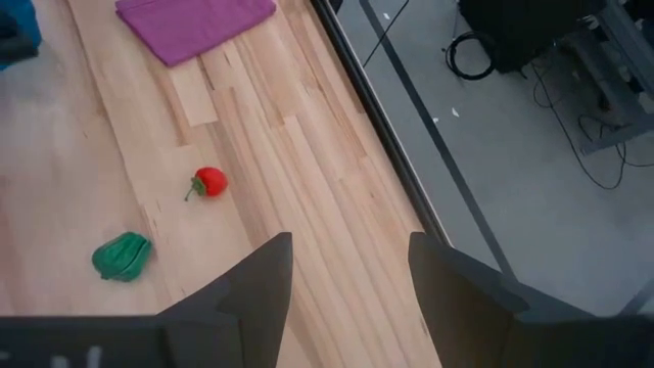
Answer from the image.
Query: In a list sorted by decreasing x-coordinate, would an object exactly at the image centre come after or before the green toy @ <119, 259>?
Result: before
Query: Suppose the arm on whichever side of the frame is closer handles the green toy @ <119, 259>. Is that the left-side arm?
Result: yes
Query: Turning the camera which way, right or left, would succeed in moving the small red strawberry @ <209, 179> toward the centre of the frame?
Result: left
